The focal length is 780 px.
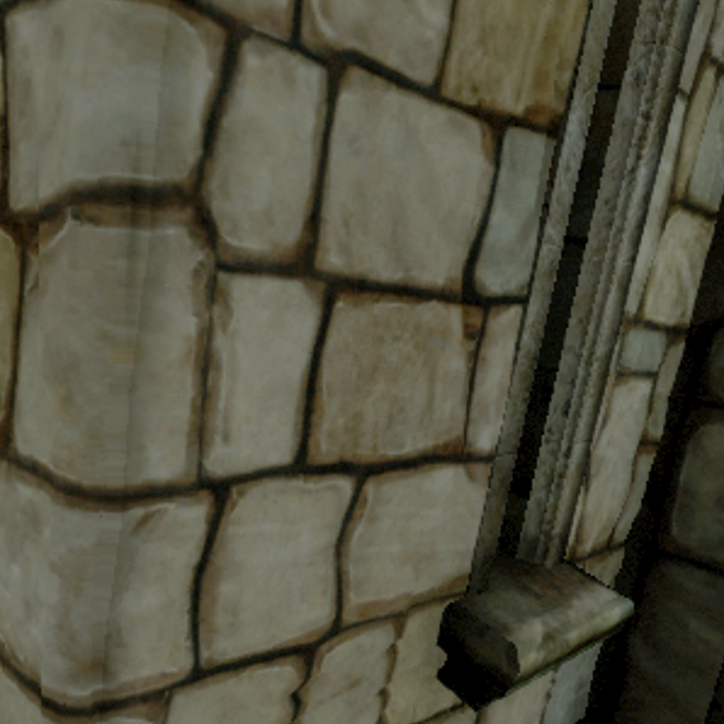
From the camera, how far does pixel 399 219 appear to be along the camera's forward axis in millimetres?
1084

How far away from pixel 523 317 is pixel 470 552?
43 centimetres

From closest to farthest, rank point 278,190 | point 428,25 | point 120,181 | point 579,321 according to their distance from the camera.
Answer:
point 120,181 → point 278,190 → point 428,25 → point 579,321

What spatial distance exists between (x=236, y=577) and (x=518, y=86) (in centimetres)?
82

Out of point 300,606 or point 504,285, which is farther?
point 504,285

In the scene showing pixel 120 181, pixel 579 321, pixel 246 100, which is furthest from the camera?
pixel 579 321

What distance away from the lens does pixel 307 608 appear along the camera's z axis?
1.09m

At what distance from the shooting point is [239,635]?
985 mm

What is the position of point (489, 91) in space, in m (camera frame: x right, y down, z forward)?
(0.17, -0.37, 1.17)

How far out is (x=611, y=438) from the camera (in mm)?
1805

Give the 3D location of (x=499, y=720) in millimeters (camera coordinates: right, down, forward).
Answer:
(299, 802, 1691)

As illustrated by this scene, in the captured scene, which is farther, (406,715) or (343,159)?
(406,715)

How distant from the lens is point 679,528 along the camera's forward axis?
197 centimetres

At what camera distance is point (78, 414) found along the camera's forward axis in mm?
793

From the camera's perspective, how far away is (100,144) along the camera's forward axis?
0.76 meters

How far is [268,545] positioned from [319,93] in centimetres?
56

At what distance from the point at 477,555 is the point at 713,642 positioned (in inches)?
33.7

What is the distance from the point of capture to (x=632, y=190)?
5.21ft

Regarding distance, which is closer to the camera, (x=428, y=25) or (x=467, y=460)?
(x=428, y=25)

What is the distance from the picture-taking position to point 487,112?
1176mm

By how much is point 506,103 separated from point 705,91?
29.6 inches

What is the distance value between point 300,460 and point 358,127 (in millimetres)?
420

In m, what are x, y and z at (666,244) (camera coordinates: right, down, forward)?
(0.64, -0.24, 1.79)
